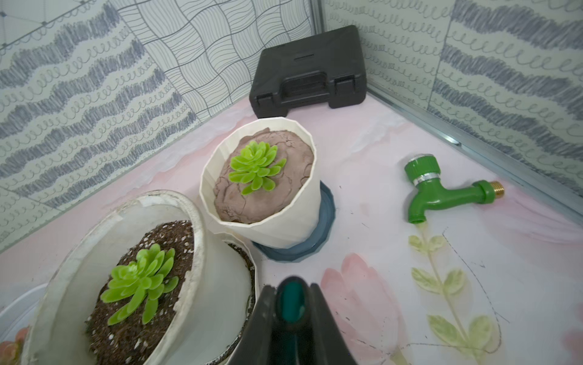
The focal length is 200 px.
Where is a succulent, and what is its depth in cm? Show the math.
Location: (250, 164)
Edges: (241, 150), (274, 187)
Size in pixels = sqrt((274 - 241)^2 + (187 - 150)^2) = 50 px
Real size: about 5.1 cm
Distance = focal length * real size / size in pixels = 200 * 5.1 / 50 = 20.4 cm
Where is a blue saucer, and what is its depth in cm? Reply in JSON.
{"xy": [294, 254], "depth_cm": 28.1}
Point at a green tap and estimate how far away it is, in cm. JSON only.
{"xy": [434, 198], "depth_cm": 25.5}
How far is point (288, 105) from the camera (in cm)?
41.9
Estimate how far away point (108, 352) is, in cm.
17.7
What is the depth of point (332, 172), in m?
0.343
